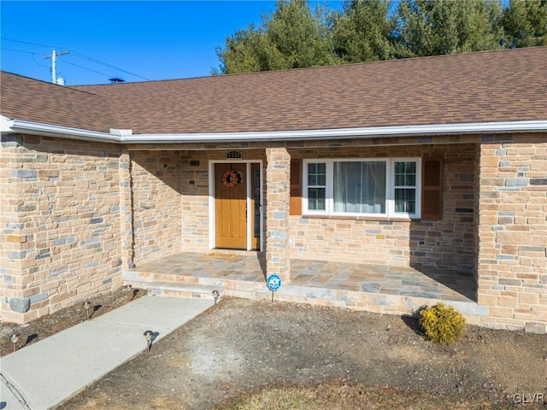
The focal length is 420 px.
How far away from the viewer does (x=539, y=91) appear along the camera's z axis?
6.52 meters

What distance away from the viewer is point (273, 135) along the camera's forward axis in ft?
22.2

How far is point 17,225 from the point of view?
6.04 meters

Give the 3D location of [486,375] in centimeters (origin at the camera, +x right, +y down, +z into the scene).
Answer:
(237, 189, 467)

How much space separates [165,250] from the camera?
9.43 m

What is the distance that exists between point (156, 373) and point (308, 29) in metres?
17.8

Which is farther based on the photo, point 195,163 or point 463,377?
point 195,163

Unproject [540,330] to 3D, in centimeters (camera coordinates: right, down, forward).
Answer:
(365, 171, 576)

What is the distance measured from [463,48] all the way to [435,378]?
48.4ft

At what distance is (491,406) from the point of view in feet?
13.4

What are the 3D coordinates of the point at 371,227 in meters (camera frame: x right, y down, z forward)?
(1.99, 0.46, 8.58)

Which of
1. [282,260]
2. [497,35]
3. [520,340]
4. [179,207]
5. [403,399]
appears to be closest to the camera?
[403,399]

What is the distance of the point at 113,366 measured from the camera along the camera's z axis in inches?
191

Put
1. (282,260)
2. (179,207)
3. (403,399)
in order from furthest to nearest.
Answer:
(179,207), (282,260), (403,399)

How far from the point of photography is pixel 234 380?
15.1 feet

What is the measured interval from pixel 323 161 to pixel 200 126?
274 centimetres

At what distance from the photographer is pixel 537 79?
7.14 metres

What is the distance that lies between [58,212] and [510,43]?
59.9 ft

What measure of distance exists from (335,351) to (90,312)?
3.90 metres

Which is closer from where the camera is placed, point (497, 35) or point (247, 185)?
point (247, 185)

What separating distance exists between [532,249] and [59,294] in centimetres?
704

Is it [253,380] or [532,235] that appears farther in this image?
[532,235]

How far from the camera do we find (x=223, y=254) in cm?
959
